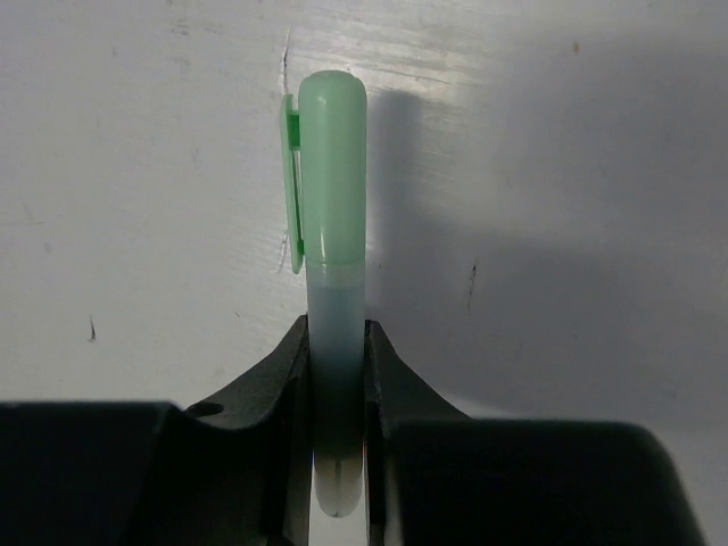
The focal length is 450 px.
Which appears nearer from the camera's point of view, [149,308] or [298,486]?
[298,486]

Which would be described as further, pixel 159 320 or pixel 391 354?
pixel 159 320

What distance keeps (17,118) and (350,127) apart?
0.499 feet

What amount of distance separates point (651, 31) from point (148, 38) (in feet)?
0.470

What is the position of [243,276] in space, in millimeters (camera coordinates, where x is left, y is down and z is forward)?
(43, 0, 161)

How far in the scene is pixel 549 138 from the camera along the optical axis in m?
0.119

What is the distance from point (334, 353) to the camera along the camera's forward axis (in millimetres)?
107

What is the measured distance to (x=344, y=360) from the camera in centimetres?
10.8

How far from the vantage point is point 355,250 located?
0.099 m

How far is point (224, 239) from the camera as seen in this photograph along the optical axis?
0.519 feet

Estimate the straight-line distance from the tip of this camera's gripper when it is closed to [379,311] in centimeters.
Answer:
1.3

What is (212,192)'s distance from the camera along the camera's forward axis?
153mm

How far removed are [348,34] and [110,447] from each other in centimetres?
12.3

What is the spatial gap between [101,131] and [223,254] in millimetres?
62

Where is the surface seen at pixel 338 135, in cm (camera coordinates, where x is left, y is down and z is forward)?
(0.5, -2.8, 8.9)

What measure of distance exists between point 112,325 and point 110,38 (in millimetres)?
112

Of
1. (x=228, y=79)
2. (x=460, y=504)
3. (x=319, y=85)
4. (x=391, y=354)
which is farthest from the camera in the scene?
(x=228, y=79)

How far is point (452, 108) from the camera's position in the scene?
0.404 ft

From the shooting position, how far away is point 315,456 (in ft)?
0.377

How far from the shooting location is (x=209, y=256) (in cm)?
16.2

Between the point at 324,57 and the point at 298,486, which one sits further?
the point at 324,57

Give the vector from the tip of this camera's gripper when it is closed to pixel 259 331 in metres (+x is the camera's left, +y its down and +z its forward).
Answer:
(0.033, 0.003, 0.018)

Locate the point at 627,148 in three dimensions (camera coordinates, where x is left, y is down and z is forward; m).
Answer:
(-0.069, -0.033, 0.115)

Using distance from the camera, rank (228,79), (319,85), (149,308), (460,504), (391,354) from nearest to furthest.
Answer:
(460,504) → (319,85) → (391,354) → (228,79) → (149,308)

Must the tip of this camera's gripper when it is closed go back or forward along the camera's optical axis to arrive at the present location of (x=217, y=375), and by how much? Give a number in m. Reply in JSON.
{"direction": "forward", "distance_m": 0.031}

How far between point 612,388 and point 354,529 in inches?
4.75

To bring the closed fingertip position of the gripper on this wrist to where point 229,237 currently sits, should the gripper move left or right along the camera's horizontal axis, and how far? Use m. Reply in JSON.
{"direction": "left", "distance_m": 0.041}
